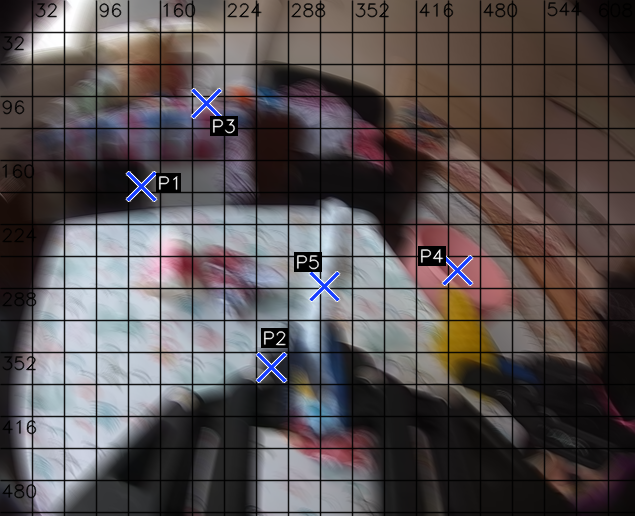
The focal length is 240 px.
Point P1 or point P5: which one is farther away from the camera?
point P1
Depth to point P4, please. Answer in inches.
18.2 inches
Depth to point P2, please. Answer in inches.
3.4 inches
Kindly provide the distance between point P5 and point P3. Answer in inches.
42.7 inches
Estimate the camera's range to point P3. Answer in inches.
30.8 inches
